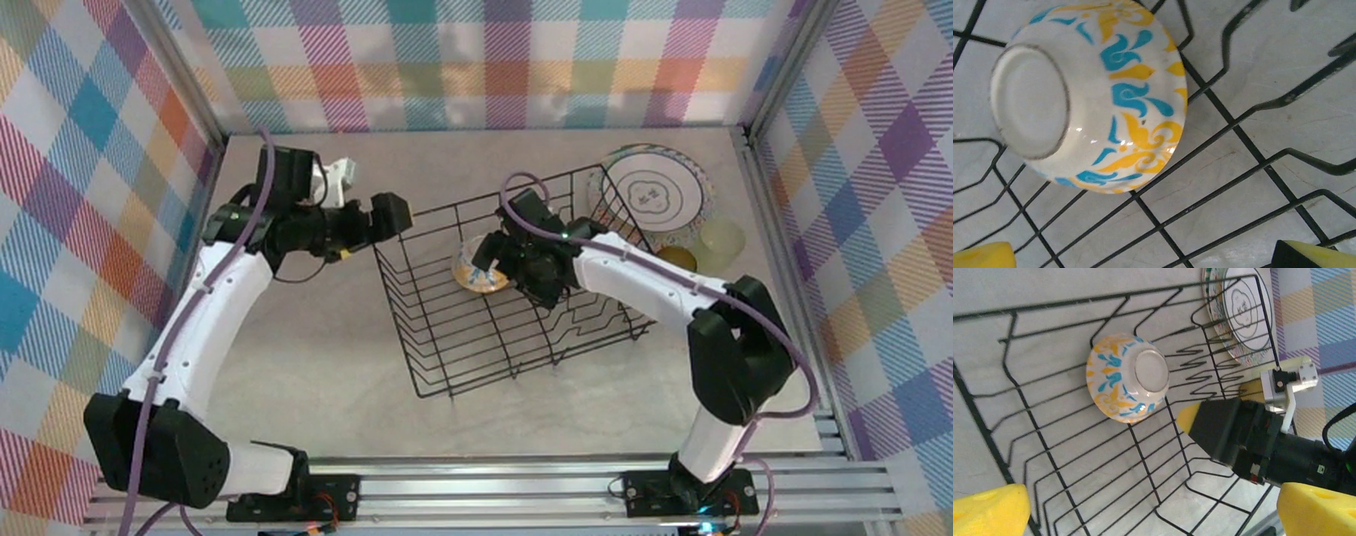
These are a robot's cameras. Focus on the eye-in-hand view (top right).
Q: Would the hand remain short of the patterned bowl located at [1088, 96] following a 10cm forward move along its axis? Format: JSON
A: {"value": false}
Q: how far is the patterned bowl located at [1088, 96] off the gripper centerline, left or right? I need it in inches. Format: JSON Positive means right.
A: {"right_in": -0.9}
